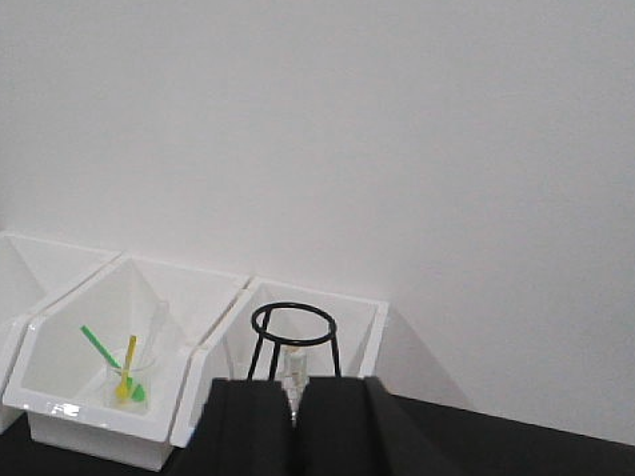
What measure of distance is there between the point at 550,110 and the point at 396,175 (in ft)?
0.51

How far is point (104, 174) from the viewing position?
2.466 feet

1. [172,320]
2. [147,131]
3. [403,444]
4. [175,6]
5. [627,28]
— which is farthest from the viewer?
[172,320]

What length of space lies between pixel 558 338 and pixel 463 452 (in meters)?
0.16

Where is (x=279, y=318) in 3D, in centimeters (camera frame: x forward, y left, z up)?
(66.3, 3.8, -8.1)

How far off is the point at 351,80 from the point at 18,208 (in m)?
0.43

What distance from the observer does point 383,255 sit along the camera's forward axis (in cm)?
71.9

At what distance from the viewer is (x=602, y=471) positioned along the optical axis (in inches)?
26.89

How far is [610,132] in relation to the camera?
64.1 centimetres

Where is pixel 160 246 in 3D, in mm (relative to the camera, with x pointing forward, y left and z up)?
(767, 183, -9)

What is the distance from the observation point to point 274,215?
72.9 centimetres

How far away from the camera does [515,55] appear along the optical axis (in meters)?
0.64

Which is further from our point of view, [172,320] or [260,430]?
[172,320]

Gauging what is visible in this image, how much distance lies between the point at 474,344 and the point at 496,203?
0.16m

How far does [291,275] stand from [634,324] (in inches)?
14.13

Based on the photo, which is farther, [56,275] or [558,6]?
[56,275]

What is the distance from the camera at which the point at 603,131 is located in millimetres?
642

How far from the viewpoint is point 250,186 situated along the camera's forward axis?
2.374ft

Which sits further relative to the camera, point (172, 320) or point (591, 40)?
point (172, 320)

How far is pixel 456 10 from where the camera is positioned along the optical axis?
24.86 inches

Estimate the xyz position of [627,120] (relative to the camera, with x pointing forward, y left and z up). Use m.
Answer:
(0.636, -0.288, 0.109)

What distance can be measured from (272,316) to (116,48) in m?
0.33

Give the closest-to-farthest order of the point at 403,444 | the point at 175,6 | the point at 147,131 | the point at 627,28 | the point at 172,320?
the point at 403,444, the point at 627,28, the point at 175,6, the point at 147,131, the point at 172,320
